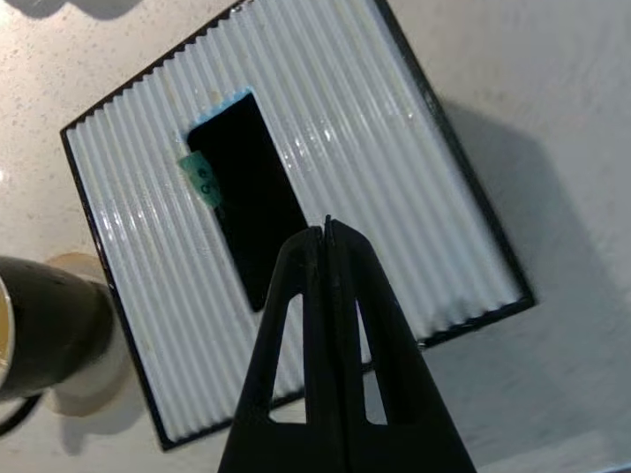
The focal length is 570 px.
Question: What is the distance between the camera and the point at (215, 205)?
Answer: approximately 19.7 cm

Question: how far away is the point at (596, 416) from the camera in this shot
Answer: approximately 28.0 cm

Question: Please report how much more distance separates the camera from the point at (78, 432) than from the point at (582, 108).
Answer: approximately 9.1 cm

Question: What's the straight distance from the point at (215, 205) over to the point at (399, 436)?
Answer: approximately 13.3 cm

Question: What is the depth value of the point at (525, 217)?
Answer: approximately 30.3 cm

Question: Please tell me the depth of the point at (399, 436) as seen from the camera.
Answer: approximately 7.9 cm

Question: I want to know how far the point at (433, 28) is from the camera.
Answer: approximately 33.4 cm

